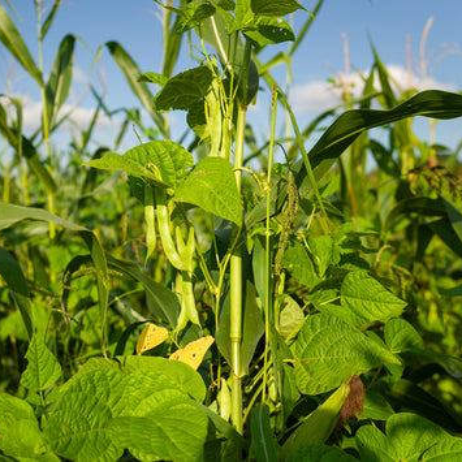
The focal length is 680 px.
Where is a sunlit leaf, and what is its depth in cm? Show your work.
Location: (333, 354)
Endpoints: (296, 357), (398, 358)
Apparent size = √((398 − 296)² + (358 − 357)²) = 102 px
True size ≈ 13.2 cm
Depth = focal length × true size / apparent size = 680 × 13.2 / 102 = 88.0 cm
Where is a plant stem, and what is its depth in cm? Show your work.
Location: (237, 251)
Endpoints: (233, 427), (249, 44)
Apparent size = √((249 − 233)² + (427 − 44)²) = 383 px
True size ≈ 51.7 cm
Depth = focal length × true size / apparent size = 680 × 51.7 / 383 = 91.8 cm
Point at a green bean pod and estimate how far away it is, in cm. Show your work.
Location: (165, 229)
Endpoints: (155, 188), (176, 268)
Apparent size = √((176 − 155)² + (268 − 188)²) = 83 px
True size ≈ 11.2 cm
Depth = focal length × true size / apparent size = 680 × 11.2 / 83 = 91.8 cm
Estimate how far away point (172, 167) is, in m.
0.898
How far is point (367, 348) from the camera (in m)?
0.847
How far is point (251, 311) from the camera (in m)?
0.946
